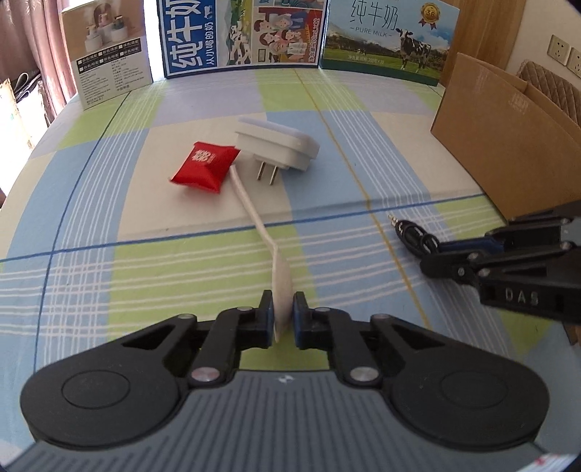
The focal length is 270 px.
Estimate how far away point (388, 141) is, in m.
0.300
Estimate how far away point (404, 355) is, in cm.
6.4
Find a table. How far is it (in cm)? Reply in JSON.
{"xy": [363, 153], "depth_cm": 27.8}
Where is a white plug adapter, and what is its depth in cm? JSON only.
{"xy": [275, 146], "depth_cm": 19.9}
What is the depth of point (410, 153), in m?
0.290
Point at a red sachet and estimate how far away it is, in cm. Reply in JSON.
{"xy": [204, 167], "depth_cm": 21.0}
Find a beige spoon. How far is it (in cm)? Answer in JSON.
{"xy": [281, 286], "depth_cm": 14.5}
